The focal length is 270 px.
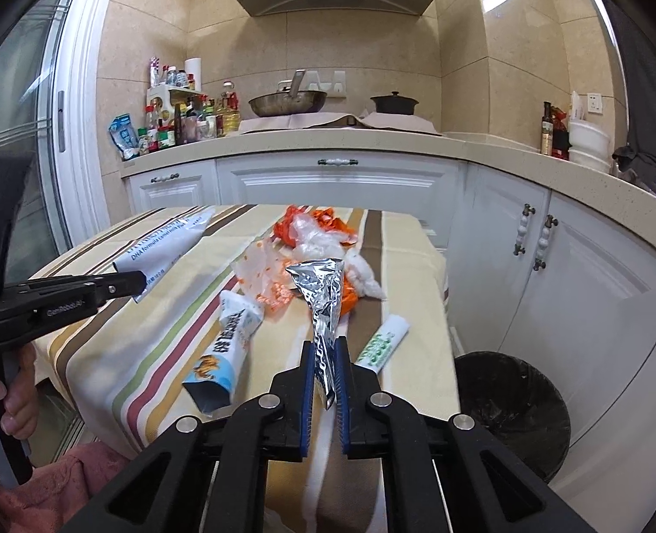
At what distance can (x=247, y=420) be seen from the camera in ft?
0.211

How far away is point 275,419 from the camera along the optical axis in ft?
0.229

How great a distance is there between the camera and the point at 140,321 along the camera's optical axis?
0.733ft

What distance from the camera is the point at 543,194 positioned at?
15.79 inches

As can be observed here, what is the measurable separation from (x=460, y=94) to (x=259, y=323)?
48.42 inches

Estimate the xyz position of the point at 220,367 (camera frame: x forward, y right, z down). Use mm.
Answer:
(132, -60, 55)

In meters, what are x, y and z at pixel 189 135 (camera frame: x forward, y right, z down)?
(0.808, -0.504, -0.491)

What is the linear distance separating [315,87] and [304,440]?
52.84 inches

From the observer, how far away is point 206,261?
34.3cm

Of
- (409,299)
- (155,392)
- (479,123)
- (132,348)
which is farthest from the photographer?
(479,123)

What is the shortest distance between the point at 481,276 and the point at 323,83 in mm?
1068

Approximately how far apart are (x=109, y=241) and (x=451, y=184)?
3.186ft

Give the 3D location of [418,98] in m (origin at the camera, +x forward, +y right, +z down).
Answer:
(1.117, 0.459, -0.860)

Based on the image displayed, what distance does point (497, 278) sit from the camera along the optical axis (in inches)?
23.76

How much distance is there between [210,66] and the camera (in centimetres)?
103.7

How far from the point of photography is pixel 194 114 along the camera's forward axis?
31.26 inches

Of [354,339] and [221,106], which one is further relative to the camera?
[221,106]

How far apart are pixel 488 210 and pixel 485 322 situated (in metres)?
0.316

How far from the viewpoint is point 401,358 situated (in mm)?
190

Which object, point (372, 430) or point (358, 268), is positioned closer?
point (372, 430)

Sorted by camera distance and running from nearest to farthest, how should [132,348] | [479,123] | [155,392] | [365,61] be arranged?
[155,392], [132,348], [479,123], [365,61]

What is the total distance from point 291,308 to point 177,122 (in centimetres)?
94.5

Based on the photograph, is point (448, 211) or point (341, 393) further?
point (448, 211)
